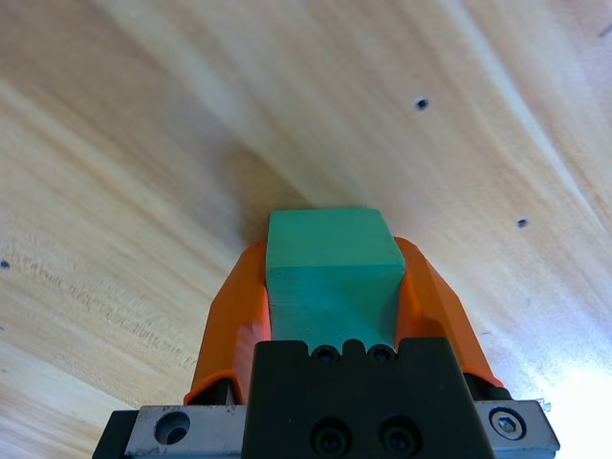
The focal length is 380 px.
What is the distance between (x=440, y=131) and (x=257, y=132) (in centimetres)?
6.4

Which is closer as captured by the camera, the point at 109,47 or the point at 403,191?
the point at 109,47

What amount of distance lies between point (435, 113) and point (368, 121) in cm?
2.3

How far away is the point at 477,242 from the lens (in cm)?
15.5

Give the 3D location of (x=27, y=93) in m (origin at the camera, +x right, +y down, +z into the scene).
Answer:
(-0.088, -0.044, 0.118)

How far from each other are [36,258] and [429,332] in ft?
0.480

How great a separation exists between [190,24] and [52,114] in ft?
0.179

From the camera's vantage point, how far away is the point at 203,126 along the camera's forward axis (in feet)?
0.416

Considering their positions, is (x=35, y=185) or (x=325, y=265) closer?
(x=325, y=265)

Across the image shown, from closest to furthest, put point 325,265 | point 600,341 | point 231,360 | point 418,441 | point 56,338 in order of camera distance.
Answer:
point 418,441 → point 231,360 → point 325,265 → point 56,338 → point 600,341

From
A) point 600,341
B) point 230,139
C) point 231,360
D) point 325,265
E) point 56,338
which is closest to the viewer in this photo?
point 231,360

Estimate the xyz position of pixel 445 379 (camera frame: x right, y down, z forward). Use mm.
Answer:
(27, 28, 71)

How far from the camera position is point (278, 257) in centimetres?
11.2

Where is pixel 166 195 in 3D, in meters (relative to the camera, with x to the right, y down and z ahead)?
(-0.051, -0.013, 0.137)

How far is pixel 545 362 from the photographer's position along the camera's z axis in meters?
0.192

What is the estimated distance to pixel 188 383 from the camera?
182 millimetres

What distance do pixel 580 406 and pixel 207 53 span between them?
0.260m

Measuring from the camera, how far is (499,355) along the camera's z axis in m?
0.187

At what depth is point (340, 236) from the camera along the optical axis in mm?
122

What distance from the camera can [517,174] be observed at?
142mm

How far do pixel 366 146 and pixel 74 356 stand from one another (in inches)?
6.24

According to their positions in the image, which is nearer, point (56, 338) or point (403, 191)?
point (403, 191)

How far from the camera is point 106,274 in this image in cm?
15.1
